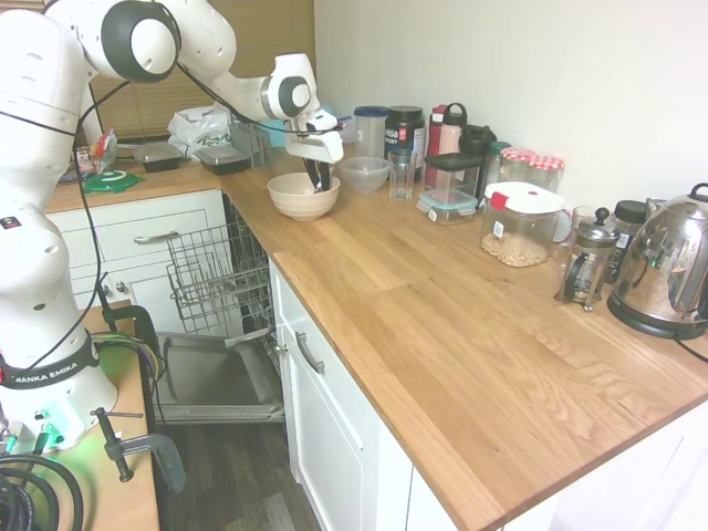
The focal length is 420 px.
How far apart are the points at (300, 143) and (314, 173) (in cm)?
9.1
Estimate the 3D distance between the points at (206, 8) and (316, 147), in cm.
42.2
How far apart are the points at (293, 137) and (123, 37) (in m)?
0.592
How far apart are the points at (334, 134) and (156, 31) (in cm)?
50.9
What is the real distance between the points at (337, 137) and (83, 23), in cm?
57.0
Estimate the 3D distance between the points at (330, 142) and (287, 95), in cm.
15.5
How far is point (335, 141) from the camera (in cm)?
103.5
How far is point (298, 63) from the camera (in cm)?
96.1
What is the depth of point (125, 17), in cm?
54.8
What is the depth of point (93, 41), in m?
0.569
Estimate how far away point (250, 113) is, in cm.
96.7
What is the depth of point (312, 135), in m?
1.039
